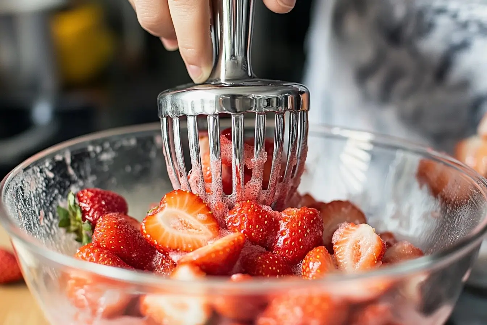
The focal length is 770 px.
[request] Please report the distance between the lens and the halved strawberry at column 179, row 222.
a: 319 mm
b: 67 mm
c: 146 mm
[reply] a
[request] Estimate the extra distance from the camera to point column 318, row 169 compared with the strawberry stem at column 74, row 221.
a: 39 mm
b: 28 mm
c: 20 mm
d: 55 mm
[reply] d
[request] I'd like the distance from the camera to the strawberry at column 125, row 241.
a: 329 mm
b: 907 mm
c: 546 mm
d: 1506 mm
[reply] a
